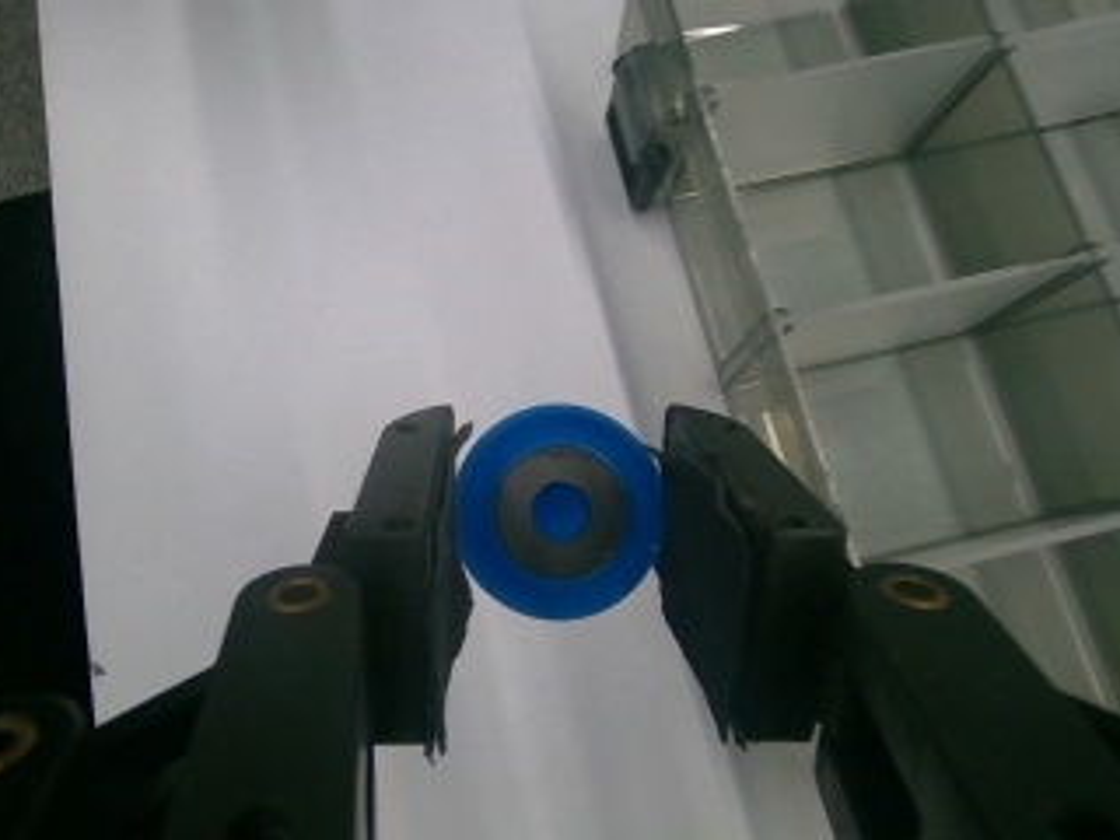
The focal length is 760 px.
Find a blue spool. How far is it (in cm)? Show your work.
Position in the image: (558, 481)
Endpoints: (558, 407), (558, 617)
Size in the image = 617 - 407 = 210 px
Real size: about 2.5 cm
Depth = focal length * real size / size in the image = 760 * 2.5 / 210 = 9.0 cm
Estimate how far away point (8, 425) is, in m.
0.264
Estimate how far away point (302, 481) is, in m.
0.173
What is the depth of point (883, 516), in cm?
17.3
